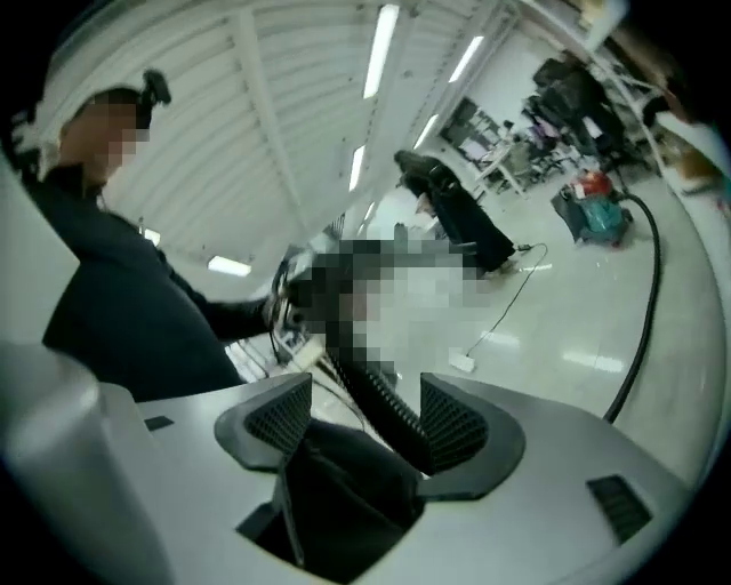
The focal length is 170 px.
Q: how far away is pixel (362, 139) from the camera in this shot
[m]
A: 2.95 m.
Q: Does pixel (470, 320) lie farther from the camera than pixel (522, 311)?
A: Yes.
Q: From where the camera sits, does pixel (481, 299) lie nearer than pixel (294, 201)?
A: Yes.
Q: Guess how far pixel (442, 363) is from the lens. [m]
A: 1.22 m.
